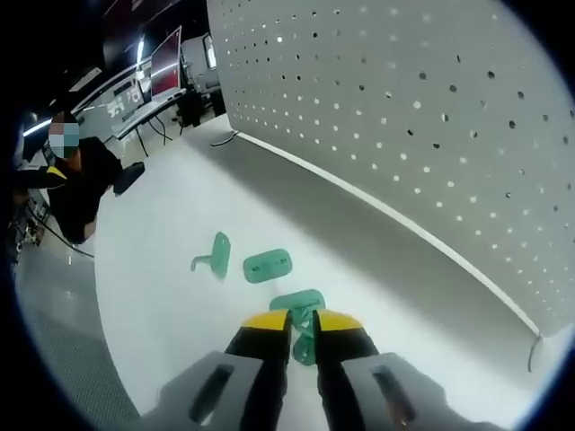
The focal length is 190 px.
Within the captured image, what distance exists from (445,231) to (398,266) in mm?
63

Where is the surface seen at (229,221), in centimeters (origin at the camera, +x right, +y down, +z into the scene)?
(-8.0, 0.1, 21.0)

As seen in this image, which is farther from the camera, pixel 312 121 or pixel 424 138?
pixel 312 121

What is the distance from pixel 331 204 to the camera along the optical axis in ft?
0.709

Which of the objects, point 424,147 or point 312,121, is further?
point 312,121

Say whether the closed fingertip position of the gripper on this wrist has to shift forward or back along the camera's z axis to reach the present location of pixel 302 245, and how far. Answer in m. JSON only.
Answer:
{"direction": "forward", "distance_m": 0.057}

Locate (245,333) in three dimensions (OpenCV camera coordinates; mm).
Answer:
(-25, 53, 75)

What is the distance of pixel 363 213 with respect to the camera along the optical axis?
20.5 cm

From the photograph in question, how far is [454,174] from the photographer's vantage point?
0.116m

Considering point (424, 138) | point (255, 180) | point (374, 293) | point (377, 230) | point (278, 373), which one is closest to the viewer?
point (278, 373)

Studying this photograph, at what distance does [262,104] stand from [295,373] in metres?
0.318

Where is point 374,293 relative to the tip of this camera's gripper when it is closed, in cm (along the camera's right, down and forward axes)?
(5.4, 0.8, 2.1)

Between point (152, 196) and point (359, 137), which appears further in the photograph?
point (152, 196)

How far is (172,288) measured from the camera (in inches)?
6.18

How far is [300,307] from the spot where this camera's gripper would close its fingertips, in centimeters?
2.3

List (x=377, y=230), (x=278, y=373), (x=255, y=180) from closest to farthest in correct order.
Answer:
(x=278, y=373), (x=377, y=230), (x=255, y=180)

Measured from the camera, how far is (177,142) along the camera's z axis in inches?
15.35

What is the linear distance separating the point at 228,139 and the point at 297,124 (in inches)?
7.59

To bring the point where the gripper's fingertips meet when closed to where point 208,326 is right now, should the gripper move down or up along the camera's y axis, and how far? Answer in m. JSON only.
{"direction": "down", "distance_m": 0.038}

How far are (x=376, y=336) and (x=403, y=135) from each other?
0.170 meters

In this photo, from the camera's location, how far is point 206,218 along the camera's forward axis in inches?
8.43

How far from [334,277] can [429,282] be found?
0.322ft

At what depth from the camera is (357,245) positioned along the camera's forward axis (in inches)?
7.12

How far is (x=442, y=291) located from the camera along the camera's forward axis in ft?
0.456

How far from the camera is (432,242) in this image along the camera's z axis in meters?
0.172

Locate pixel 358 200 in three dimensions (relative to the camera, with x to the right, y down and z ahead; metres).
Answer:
(0.071, -0.024, 0.217)

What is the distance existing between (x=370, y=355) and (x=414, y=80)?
0.568 feet
